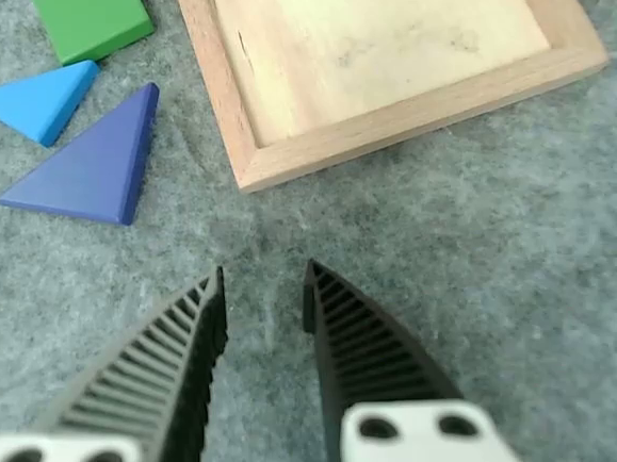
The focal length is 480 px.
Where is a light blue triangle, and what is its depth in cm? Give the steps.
Location: (35, 100)
Opposite edges: (30, 76), (50, 145)
Size in pixels = √((50 − 30)² + (145 − 76)²) = 72 px
True size ≈ 2.4 cm
Depth = focal length × true size / size in pixels = 480 × 2.4 / 72 = 16.0 cm
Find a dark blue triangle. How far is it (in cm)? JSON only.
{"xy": [90, 167], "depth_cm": 15.1}
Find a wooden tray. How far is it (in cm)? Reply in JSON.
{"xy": [244, 136], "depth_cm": 14.3}
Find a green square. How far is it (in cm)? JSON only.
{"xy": [92, 9], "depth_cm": 15.9}
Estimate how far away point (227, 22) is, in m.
0.15
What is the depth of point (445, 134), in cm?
14.2
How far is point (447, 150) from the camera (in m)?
0.14
